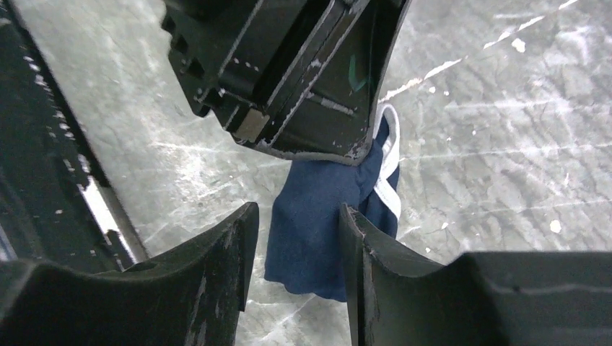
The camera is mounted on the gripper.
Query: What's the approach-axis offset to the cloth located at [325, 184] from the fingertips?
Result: Roughly 0.017m.
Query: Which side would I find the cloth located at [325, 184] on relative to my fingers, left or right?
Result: It's right for the cloth located at [325, 184].
